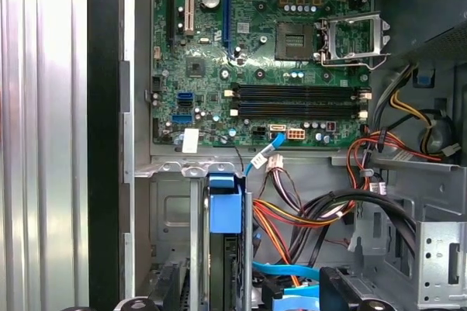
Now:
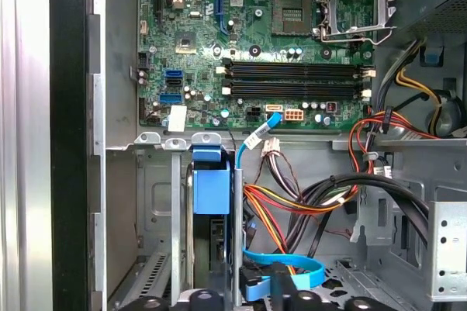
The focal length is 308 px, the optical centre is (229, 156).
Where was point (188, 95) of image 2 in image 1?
[198, 116]
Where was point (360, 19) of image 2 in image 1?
[357, 44]
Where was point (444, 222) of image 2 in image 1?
[429, 239]
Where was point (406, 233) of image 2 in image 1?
[399, 242]
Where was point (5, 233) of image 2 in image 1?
[27, 242]
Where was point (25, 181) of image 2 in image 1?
[45, 194]
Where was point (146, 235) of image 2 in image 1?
[158, 244]
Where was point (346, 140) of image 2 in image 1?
[344, 157]
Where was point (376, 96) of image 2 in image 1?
[372, 115]
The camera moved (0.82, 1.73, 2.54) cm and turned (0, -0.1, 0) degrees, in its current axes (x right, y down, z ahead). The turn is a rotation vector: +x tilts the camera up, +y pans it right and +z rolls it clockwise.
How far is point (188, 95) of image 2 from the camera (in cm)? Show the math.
Match in image 1: (198, 116)
Lens distortion: small
Without the rotation = (198, 116) rotated by (0, 0.1, 0) degrees = (199, 116)
Parallax in y = 116 − 95 = 21 px
Pixels from centre = 116 − 156 = -40 px
Depth = (focal length × move down − pixels from centre × move ahead) / parallax = (308 × 1.73 − (-40) × 2.54) / 21 = (532.84 − (-101.6)) / 21 = 634.44 / 21 = 30.2 cm
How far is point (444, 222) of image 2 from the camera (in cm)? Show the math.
Match in image 1: (429, 239)
Lens distortion: small
Without the rotation = (429, 239) rotated by (0, 0.1, 0) degrees = (430, 239)
Parallax in y = 239 − 222 = 17 px
Pixels from centre = 239 − 156 = 83 px
Depth = (focal length × move down − pixels from centre × move ahead) / parallax = (308 × 1.73 − 83 × 2.54) / 17 = (532.84 − 210.82) / 17 = 322.02 / 17 = 18.9 cm
